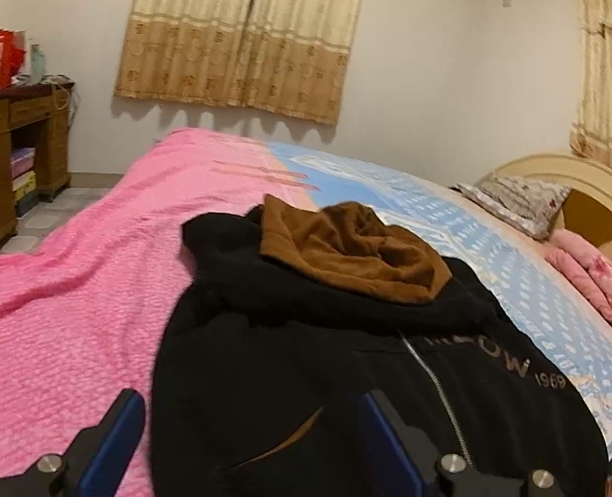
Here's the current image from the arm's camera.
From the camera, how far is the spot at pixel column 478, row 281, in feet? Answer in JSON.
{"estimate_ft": 1.9}
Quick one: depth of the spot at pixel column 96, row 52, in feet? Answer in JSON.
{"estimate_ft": 5.6}
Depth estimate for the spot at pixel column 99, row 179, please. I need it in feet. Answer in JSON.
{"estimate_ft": 6.7}
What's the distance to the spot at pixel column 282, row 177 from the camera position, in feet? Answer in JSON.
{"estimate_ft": 3.1}
